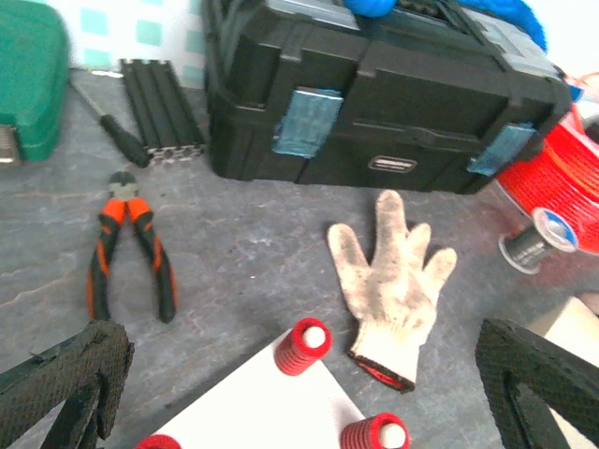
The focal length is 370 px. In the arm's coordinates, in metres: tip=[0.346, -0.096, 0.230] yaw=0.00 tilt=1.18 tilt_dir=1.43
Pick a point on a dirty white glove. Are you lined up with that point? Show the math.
Dirty white glove: at (391, 294)
Where the gripper would land if lowered straight down: below the picture
Offset right in the picture ≈ 0.130 m
Offset up in the picture ≈ 0.152 m
Picture right, in the arm's axes = (cos(yaw), sin(yaw)) = (cos(0.00), sin(0.00)) = (1.000, 0.000)
Picture up, in the arm's axes = (-sin(yaw), cos(yaw)) = (0.000, 1.000)
Move = offset right * picture right + offset up * picture up = 0.130 * (1.000, 0.000) + 0.152 * (0.000, 1.000) = (0.130, 0.152) m
Goal = tip + move = (0.346, -0.096) + (0.130, 0.152) = (0.476, 0.056) m
Length of the move = sqrt(0.130^2 + 0.152^2) = 0.200 m
Lined up (within 0.02 m)? 0.200 >= 0.02, so no
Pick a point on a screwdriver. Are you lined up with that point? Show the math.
Screwdriver: at (124, 139)
Where the gripper would land if lowered straight down: below the picture
Offset right in the picture ≈ -0.154 m
Offset up in the picture ≈ 0.278 m
Picture right, in the arm's axes = (cos(yaw), sin(yaw)) = (cos(0.00), sin(0.00)) = (1.000, 0.000)
Picture up, in the arm's axes = (-sin(yaw), cos(yaw)) = (0.000, 1.000)
Move = offset right * picture right + offset up * picture up = -0.154 * (1.000, 0.000) + 0.278 * (0.000, 1.000) = (-0.154, 0.278) m
Goal = tip + move = (0.346, -0.096) + (-0.154, 0.278) = (0.192, 0.182) m
Length of the move = sqrt((-0.154)^2 + 0.278^2) = 0.318 m
Lined up (within 0.02 m)? 0.318 >= 0.02, so no
